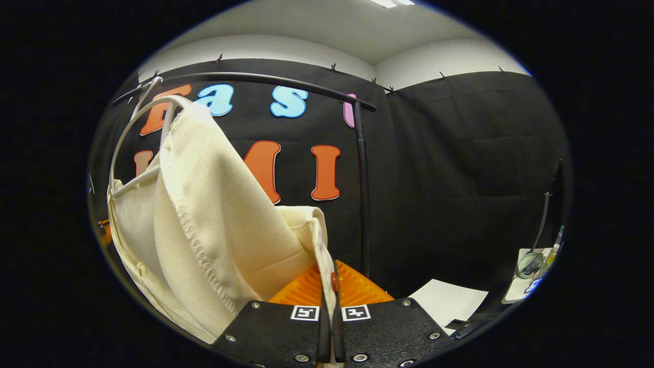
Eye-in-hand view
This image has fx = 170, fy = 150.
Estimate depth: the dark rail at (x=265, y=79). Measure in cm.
19.4

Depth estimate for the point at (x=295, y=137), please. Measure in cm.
75.5

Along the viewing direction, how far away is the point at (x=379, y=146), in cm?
101.3

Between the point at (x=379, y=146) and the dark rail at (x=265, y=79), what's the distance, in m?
0.937

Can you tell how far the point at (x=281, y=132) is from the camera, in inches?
28.4

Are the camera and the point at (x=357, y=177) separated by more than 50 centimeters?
Yes.

